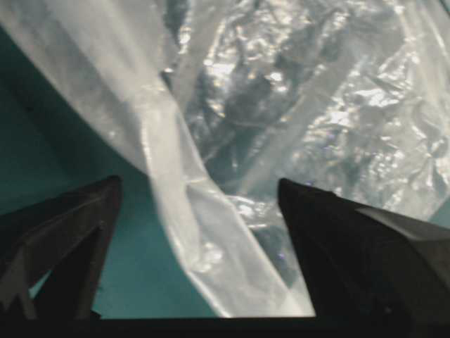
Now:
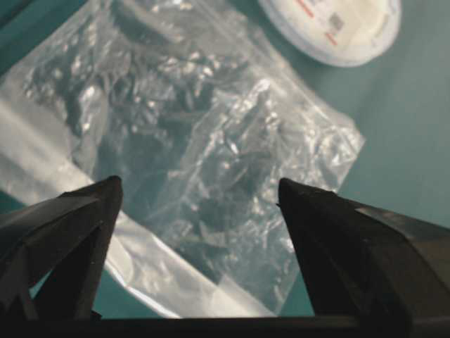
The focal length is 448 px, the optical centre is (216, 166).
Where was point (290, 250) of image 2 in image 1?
hidden
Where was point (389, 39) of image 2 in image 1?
out of view
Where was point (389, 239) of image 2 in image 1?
on the gripper
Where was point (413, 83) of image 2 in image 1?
out of view
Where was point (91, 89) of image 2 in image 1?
out of view
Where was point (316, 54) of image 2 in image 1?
out of view
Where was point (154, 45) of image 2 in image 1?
out of view
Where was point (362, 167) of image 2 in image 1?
out of view
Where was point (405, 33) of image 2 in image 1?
out of view
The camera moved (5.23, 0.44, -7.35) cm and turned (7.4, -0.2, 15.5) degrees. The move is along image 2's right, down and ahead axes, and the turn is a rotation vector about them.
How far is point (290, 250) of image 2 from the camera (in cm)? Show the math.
Match in image 1: hidden, so can't triangulate
Estimated depth ≈ 31.7 cm
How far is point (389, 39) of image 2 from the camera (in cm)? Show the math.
Match in image 1: out of view, so can't triangulate
Estimated depth ≈ 40.8 cm
